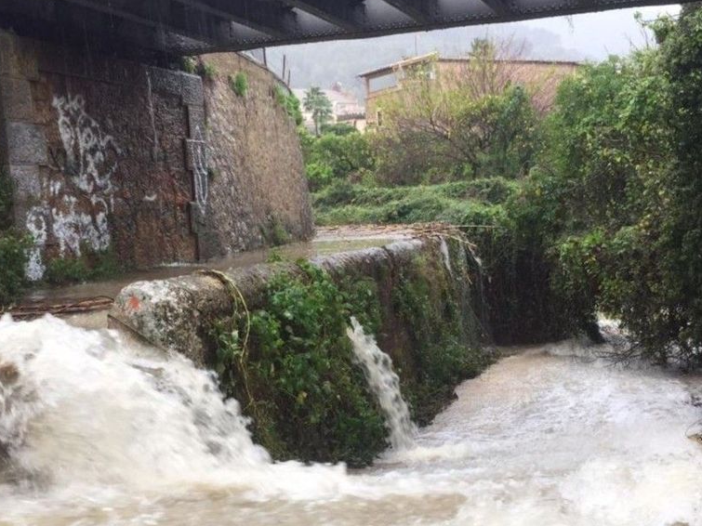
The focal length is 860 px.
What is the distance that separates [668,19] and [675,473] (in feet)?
21.9

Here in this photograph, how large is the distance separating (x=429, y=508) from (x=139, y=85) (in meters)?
8.15

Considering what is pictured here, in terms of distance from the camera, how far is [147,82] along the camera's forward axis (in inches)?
435

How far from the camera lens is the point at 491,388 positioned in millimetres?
10456

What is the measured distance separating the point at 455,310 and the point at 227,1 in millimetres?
5123

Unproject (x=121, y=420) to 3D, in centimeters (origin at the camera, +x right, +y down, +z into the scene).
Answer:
(-121, 83, 449)

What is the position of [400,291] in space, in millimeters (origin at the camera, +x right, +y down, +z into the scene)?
(564, 326, 9783)

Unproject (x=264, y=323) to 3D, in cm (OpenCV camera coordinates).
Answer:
(-61, 43, 605)

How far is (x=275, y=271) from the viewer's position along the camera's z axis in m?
6.77

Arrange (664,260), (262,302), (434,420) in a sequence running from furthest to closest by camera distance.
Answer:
(664,260) > (434,420) > (262,302)

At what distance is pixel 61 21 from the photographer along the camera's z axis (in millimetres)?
9247

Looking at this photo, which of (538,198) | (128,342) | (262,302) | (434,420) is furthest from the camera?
(538,198)

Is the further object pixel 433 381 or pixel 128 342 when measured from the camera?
pixel 433 381

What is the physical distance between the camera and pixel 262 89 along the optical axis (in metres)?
16.4

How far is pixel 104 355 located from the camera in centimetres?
487

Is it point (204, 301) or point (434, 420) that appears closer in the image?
point (204, 301)

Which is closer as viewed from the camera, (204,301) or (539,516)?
(539,516)

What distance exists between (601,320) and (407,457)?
10.7 metres

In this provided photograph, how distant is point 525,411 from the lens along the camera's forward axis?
9.13 metres

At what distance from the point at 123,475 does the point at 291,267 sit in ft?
10.4

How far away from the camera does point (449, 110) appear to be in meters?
27.5

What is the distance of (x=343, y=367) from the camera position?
7055 millimetres

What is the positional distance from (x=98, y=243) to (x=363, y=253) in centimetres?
303
